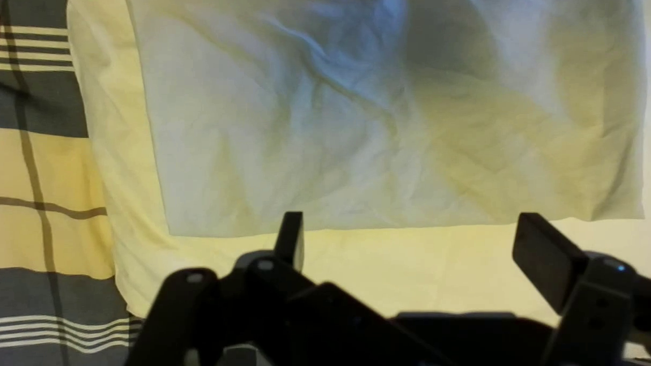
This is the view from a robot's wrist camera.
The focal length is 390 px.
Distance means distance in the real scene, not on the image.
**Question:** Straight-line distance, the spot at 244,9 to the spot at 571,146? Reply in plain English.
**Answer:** The 3D distance between the spot at 244,9 and the spot at 571,146 comes to 253 mm.

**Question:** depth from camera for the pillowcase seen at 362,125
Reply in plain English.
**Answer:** Judging by eye, the pillowcase seen at 362,125 is 293 mm from the camera.

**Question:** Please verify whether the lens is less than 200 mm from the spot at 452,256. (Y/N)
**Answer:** N

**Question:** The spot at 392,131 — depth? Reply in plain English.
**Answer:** The estimated depth of the spot at 392,131 from the camera is 294 mm.

